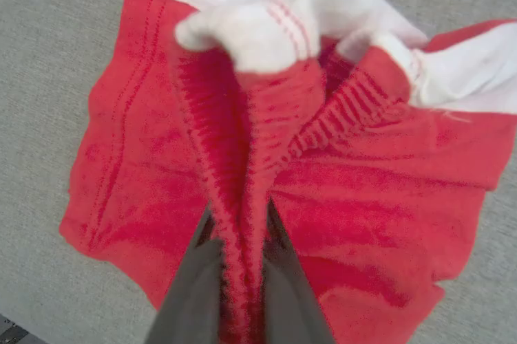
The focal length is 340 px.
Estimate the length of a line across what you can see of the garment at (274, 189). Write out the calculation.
Real size ≈ 19.6 cm
Endpoints: (81, 145), (474, 236)
Apparent size = √((474 - 81)² + (236 - 145)²) = 403 px
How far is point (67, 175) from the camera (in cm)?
19.8
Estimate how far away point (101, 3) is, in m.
0.18
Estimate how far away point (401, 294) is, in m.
0.14
